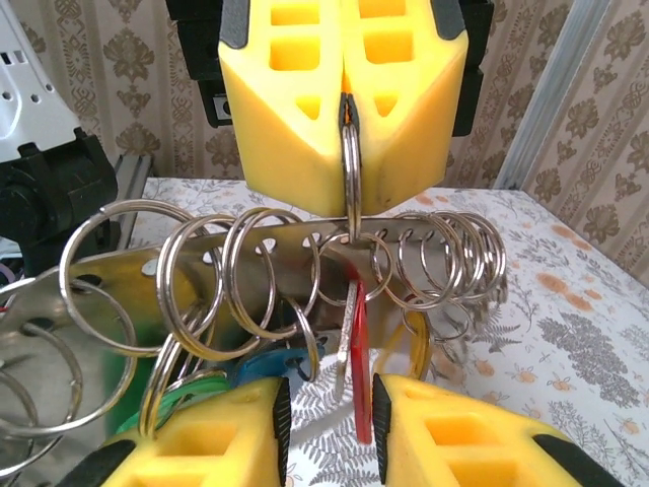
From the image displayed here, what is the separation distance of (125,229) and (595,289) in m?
0.635

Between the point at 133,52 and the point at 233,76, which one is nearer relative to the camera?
the point at 233,76

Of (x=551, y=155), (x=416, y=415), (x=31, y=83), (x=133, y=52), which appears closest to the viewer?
(x=416, y=415)

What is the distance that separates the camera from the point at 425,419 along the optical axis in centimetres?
6.9

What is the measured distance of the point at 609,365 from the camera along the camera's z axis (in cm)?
42.9

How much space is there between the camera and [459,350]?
412 mm

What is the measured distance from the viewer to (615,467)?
0.330 metres

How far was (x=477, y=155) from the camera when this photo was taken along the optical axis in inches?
32.57

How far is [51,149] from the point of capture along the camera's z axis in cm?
31.3

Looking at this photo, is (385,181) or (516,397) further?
(516,397)

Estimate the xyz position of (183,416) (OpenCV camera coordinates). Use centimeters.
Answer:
(-2.6, 3.1, 7.1)

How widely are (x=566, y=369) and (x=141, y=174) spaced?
62.5cm

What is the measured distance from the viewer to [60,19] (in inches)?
20.97

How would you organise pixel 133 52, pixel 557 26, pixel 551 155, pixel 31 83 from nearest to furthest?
pixel 31 83 < pixel 133 52 < pixel 557 26 < pixel 551 155

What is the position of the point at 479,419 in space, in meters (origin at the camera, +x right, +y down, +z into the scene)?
(0.027, 0.031, 0.069)

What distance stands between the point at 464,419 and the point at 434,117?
0.187ft

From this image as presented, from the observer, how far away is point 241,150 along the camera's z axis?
0.300 ft

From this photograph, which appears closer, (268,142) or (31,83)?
(268,142)

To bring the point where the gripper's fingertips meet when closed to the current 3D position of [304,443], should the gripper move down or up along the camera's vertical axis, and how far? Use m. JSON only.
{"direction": "down", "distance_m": 0.120}

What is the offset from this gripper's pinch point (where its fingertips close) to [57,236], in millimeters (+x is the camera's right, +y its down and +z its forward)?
(-237, -41, 248)

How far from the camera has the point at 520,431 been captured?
63 mm

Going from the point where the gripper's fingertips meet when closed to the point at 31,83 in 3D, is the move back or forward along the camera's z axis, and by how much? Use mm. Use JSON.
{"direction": "forward", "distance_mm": 207}

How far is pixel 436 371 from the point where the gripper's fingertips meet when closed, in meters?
0.322

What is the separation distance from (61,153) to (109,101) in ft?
1.120

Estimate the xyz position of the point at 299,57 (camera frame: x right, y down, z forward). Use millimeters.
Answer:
(-6, -39, 82)

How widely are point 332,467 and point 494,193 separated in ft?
2.070

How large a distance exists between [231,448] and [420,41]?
82mm
